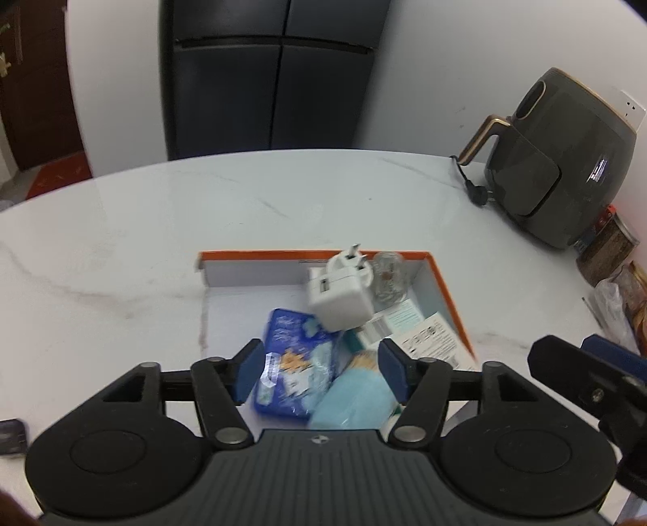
Query: Relative to the camera, is the surface at <121, 259> farther off than the surface at <575, 308>? (Y/N)
Result: N
Query: Which of the surface at <254, 68> or the surface at <456, 47> is the shorter distance from the camera?
Result: The surface at <456, 47>
Query: Camera distance of the surface at <423, 92>?
Result: 91.3 cm
Query: Which one is more distant from the lens: the surface at <451, 308> or the surface at <523, 182>?
Result: The surface at <523, 182>
